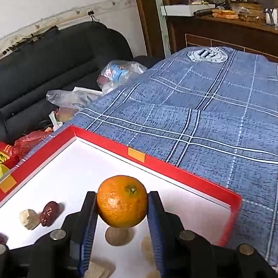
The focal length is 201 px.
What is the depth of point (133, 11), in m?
1.233
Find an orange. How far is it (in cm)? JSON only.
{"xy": [122, 205], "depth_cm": 10.3}
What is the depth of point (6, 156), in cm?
79.2
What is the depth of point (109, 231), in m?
0.169
